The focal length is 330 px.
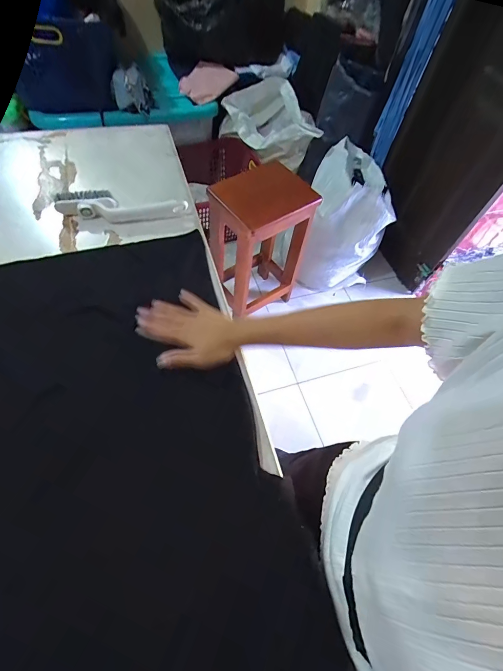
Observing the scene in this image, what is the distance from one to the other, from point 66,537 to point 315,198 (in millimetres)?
1042

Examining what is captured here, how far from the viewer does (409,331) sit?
0.360 m

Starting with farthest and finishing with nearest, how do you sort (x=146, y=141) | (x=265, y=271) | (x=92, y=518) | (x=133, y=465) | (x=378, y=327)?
(x=265, y=271) → (x=146, y=141) → (x=133, y=465) → (x=92, y=518) → (x=378, y=327)

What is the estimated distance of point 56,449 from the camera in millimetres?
529

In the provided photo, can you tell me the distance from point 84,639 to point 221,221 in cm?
106.5

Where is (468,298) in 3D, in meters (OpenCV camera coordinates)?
(0.174, -0.029, 0.267)

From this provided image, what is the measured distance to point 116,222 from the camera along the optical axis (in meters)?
0.584

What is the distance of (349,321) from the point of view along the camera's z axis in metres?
0.386

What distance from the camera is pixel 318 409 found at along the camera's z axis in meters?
1.482

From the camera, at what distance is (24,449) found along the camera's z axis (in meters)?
0.511

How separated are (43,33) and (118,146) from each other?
3.169 feet

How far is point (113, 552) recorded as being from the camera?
48.3 cm

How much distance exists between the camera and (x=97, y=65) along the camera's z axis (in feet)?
4.265

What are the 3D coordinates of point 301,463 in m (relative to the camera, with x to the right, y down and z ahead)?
(0.087, 0.222, 0.577)

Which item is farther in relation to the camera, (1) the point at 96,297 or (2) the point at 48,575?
(1) the point at 96,297

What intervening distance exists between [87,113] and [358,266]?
134.2 centimetres

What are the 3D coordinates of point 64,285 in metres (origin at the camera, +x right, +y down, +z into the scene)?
(-0.305, -0.083, 0.545)

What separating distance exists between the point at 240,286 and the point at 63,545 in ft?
3.040

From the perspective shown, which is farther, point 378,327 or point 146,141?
point 146,141

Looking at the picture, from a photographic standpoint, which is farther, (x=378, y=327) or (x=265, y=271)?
(x=265, y=271)

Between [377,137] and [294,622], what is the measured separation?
5.214ft

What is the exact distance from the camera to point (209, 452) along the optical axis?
1.898 ft

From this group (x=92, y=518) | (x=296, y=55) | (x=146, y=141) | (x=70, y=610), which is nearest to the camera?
(x=70, y=610)
